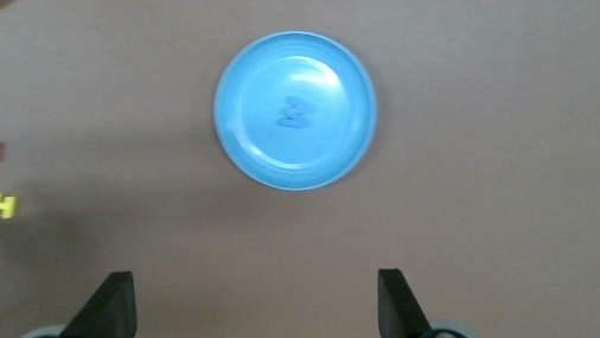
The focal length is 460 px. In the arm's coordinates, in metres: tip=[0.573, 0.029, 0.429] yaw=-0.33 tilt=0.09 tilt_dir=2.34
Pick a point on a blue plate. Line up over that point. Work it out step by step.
Blue plate: pixel (297, 102)
Spot straight below the gripper: (301, 134)
Error right in the image ≈ -0.004 m
Error up in the image ≈ 0.041 m
Image right, in the arm's axes = (cos(yaw), sin(yaw)) = (cos(-0.33), sin(-0.33)) = (0.946, -0.324)
Image up, in the arm's axes = (-sin(yaw), cos(yaw)) = (0.324, 0.946)
Move = error right × image right + error up × image up = -0.004 × (0.946, -0.324) + 0.041 × (0.324, 0.946) = (0.010, 0.040) m
New position = tip + move = (0.573, 0.029) + (0.010, 0.040) = (0.583, 0.069) m
Length of the move = √(0.010² + 0.040²) = 0.041 m
Lined up to begin with (within 0.02 m)? 0.041 ≥ 0.02, so no
